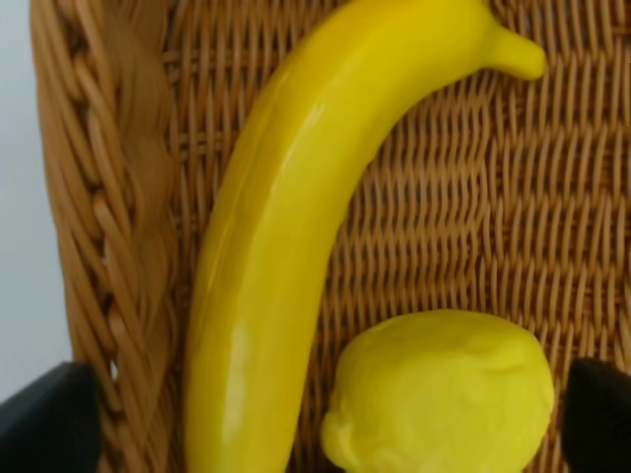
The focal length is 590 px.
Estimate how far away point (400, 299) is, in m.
0.222
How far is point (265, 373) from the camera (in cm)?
16.2
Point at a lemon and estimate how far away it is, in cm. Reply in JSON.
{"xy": [439, 394], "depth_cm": 17.5}
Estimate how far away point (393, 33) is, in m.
0.161
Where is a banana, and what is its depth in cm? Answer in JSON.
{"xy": [295, 227], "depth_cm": 15.9}
